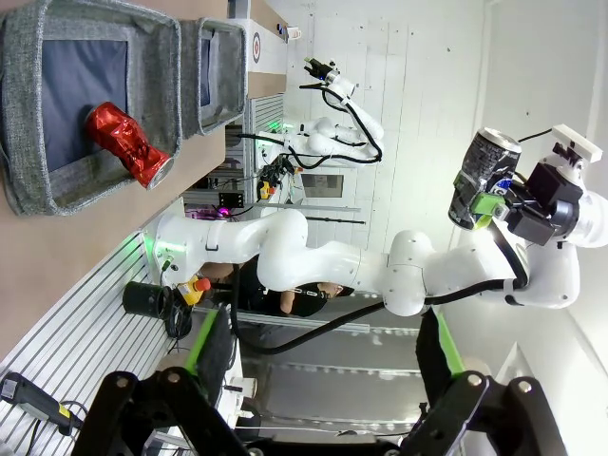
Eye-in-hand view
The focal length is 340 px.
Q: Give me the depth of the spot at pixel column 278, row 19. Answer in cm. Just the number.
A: 212.5
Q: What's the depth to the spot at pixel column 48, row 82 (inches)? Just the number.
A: 11.1
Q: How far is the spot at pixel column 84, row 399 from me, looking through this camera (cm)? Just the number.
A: 54.6
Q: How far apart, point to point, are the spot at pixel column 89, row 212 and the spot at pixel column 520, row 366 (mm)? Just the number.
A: 2946
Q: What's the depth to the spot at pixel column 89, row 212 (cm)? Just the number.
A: 41.2
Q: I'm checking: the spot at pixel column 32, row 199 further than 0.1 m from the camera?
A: yes
